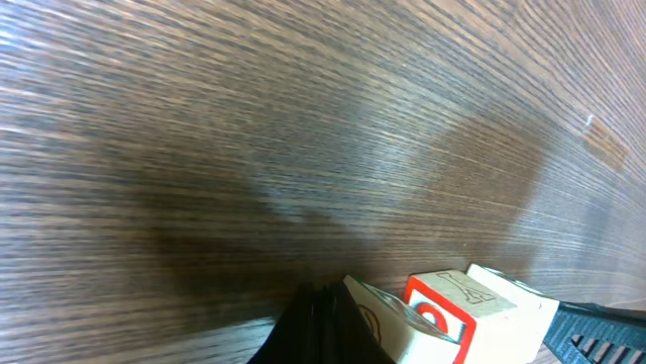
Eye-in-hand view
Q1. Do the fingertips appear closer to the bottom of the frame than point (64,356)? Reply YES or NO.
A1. NO.

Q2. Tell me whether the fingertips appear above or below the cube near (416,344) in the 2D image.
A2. Above.

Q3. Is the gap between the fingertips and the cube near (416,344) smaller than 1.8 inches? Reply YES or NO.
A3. YES.

